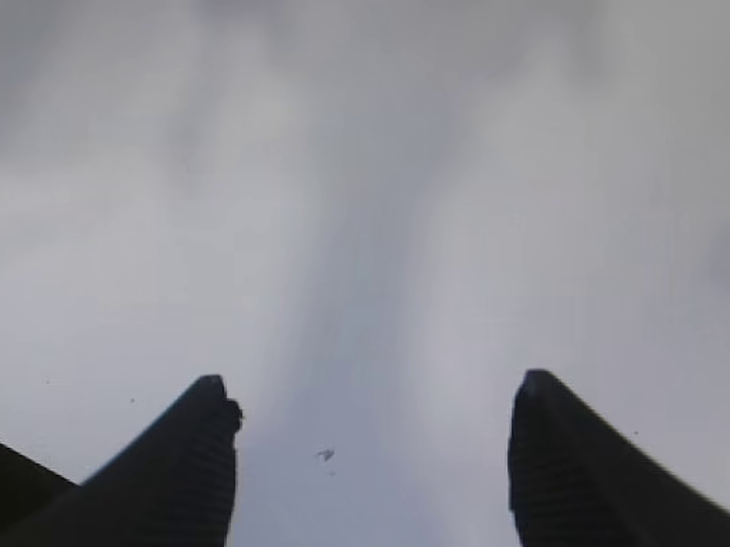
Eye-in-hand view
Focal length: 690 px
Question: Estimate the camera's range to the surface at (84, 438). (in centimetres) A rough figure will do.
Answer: 33 cm.

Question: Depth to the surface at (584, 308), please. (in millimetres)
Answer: 310 mm.

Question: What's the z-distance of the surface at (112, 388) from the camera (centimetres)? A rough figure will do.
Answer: 33 cm.

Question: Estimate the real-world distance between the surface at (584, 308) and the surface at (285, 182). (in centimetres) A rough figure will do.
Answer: 14 cm.

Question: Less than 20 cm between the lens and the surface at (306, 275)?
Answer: No.

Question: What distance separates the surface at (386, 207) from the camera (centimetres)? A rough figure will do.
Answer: 31 cm.

